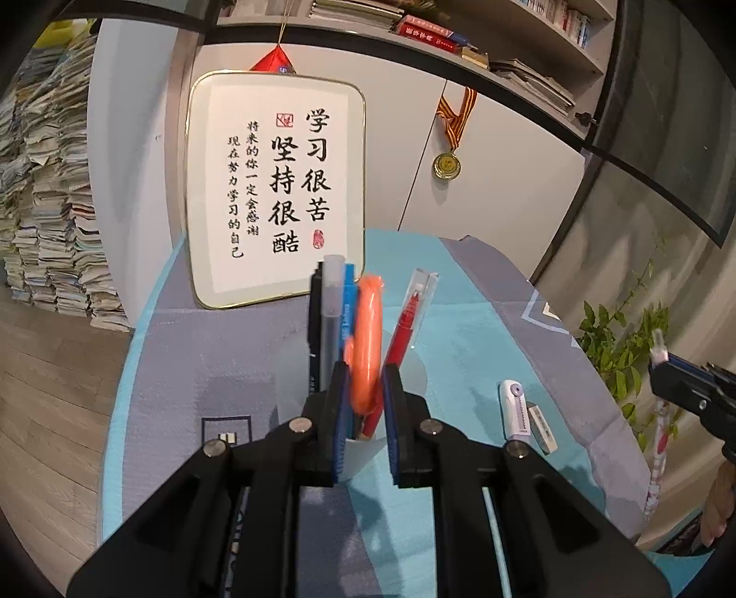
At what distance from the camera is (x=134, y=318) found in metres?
0.629

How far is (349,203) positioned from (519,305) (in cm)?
30.0

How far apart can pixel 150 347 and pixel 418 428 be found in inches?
9.55

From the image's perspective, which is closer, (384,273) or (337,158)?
(337,158)

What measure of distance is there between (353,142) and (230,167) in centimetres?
13.6

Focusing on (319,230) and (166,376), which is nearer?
(166,376)

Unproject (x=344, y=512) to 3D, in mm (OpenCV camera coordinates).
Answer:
(-17, 142, 149)

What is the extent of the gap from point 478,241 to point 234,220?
0.491m

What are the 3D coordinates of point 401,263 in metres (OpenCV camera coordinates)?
(0.046, -0.052, 0.400)

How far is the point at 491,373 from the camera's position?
280 millimetres

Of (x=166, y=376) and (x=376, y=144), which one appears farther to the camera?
(x=376, y=144)

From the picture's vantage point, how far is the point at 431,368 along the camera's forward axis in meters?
0.268

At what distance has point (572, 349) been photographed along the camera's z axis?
351 mm

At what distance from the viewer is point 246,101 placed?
0.204 metres

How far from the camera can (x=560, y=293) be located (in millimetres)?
839

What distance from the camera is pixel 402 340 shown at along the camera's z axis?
0.482ft

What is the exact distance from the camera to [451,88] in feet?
1.492

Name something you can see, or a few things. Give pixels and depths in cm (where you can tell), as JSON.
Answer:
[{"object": "fat orange pen", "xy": [365, 340], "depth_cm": 12.2}, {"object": "frosted grey pen", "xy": [331, 317], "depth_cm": 12.8}, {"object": "clear sleeve", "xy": [411, 313]}, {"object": "white-and-lilac correction tape", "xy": [514, 409], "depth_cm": 23.1}, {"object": "translucent white plastic pen cup", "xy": [363, 452], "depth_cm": 12.2}, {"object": "gold-rimmed calligraphy plaque", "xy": [275, 183], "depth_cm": 24.9}]
